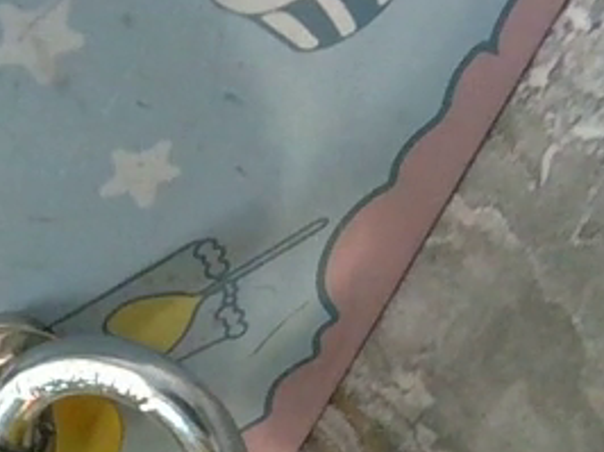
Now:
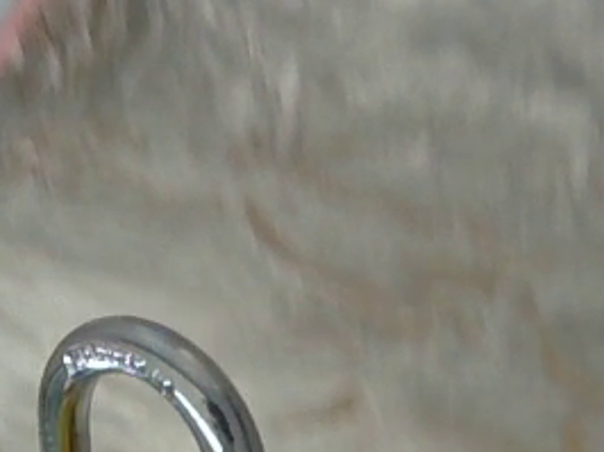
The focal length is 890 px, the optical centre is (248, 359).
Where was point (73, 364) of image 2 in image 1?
moved
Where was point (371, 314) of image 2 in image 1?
out of view
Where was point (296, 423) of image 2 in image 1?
out of view
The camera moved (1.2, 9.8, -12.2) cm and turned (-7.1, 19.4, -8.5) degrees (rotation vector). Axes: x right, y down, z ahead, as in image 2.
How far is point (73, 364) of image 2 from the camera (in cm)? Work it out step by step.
Same point in image 1: it moved, so can't triangulate
Depth by eye ≈ 10.6 cm
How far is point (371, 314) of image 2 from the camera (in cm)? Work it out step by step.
Same point in image 1: out of view, so can't triangulate
Depth by eye ≈ 17.9 cm
